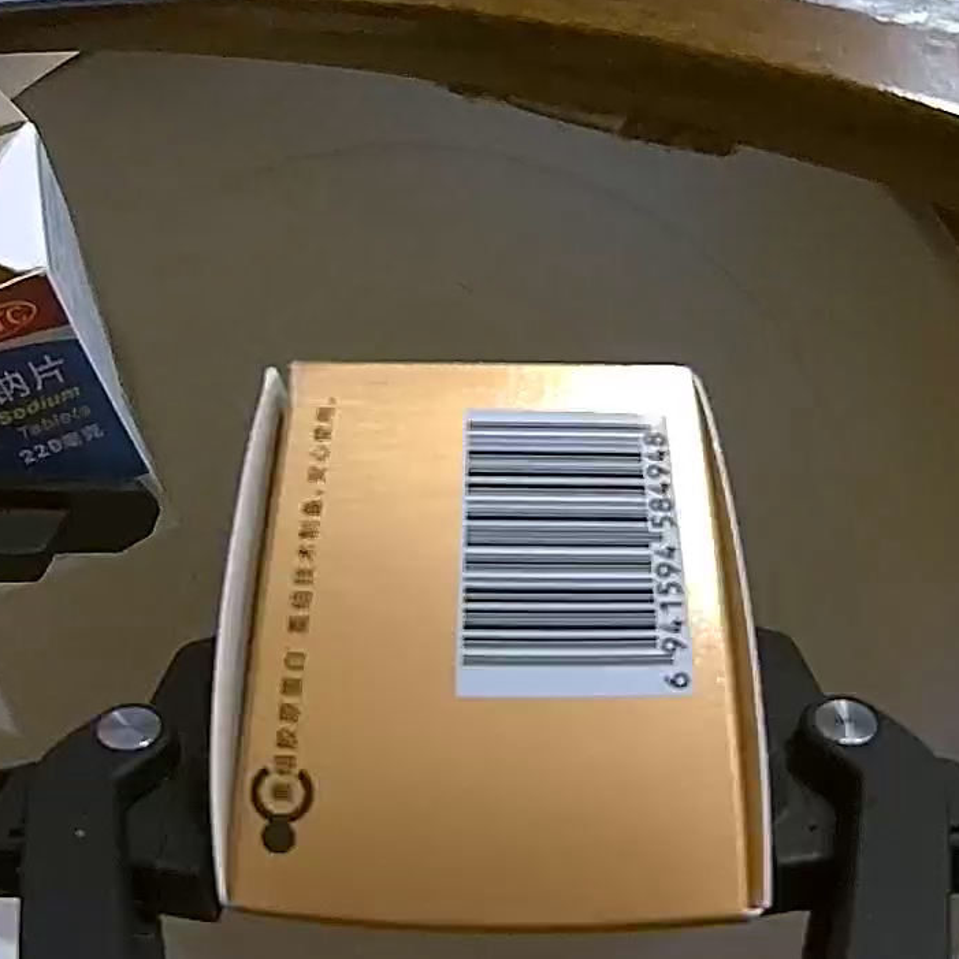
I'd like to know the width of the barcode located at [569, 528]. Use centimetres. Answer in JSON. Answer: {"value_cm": 2.1}
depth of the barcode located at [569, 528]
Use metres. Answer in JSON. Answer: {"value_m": 0.082}
